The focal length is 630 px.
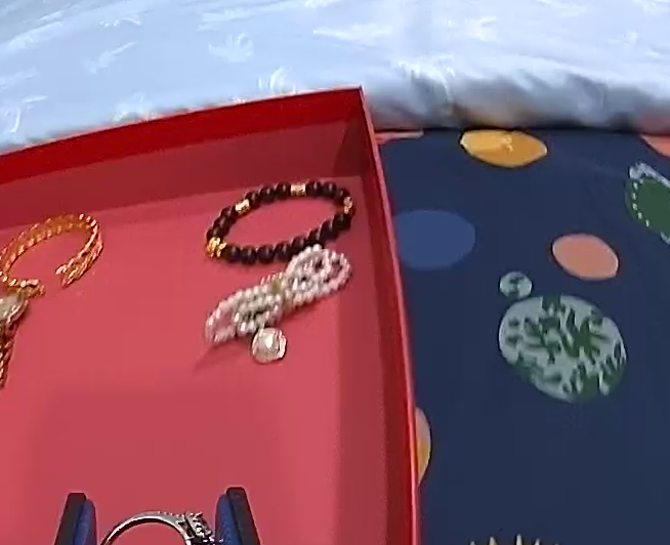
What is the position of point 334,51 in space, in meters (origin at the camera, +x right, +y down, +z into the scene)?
(0.005, -0.133, 0.370)

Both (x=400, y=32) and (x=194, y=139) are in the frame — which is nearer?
(x=194, y=139)

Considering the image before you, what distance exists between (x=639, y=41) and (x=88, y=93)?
364mm

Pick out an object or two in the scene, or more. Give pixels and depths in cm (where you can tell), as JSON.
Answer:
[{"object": "dark bead bracelet", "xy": [282, 224]}, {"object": "pearl bracelet", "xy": [277, 300]}, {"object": "red tray", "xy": [401, 386], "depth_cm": 17.2}, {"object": "gold watch", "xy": [8, 316], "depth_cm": 26.2}]

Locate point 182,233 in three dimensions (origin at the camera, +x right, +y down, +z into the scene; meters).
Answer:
(-0.074, -0.020, 0.305)

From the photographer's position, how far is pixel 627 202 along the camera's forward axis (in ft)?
0.96

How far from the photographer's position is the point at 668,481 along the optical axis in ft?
0.59

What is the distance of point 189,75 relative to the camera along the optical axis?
371 millimetres

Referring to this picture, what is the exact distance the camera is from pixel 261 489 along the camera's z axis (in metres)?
0.19

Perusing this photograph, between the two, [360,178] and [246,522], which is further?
[360,178]

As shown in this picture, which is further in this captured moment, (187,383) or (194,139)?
(194,139)

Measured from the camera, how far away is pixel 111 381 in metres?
0.24

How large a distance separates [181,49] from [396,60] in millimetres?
154

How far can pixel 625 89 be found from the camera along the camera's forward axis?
32.8cm

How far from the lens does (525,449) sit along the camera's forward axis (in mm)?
197

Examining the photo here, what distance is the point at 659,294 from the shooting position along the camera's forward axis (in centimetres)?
24.4

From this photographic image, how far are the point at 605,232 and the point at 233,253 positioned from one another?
173mm

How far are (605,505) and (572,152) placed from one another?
20.2cm
